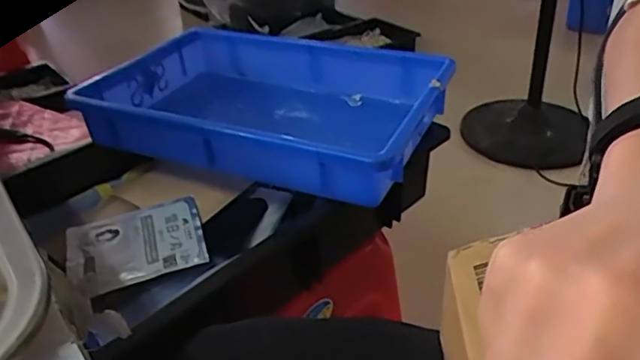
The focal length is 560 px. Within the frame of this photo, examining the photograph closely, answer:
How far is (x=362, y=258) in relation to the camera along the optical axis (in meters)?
0.62

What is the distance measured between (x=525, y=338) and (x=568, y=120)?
66.00 inches

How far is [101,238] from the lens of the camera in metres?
0.56

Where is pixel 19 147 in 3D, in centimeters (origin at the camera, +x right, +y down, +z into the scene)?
(-47.0, -5.1, 87.2)

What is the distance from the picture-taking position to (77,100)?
583 mm

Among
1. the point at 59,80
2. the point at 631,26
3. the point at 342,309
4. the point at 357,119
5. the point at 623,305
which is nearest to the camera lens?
the point at 623,305

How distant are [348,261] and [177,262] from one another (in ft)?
0.59

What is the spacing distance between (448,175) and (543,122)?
35.5cm

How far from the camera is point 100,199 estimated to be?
2.014 ft

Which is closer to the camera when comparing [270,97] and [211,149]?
[211,149]

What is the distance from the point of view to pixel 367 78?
0.68 metres

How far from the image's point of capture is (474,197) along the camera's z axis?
1.58 meters

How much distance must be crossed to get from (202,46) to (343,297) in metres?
0.37

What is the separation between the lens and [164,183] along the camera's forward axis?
0.61 meters

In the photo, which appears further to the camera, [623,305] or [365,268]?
[365,268]

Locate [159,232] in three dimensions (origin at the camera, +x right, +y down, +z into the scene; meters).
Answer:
(-0.160, 0.052, 0.558)

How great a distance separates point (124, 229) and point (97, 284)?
2.65 inches

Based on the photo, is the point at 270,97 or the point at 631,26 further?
the point at 270,97

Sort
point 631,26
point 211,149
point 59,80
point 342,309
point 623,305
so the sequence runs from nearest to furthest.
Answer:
point 623,305
point 631,26
point 211,149
point 342,309
point 59,80

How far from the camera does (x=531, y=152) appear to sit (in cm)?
163.0

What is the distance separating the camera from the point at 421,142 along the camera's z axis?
59.9 cm

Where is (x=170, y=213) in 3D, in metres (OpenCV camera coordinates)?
(-0.155, 0.035, 0.579)

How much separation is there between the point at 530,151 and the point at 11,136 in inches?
52.57
